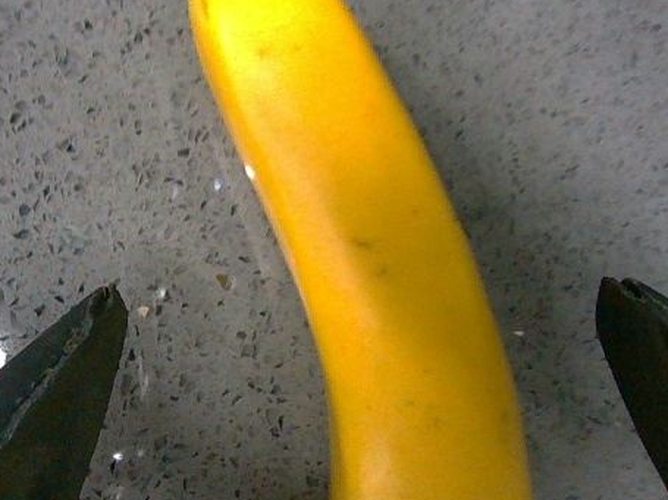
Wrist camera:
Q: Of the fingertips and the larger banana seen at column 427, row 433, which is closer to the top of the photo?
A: The fingertips.
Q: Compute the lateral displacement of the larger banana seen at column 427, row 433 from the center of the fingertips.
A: 1.4 cm right.
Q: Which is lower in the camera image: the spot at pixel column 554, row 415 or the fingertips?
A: The spot at pixel column 554, row 415.
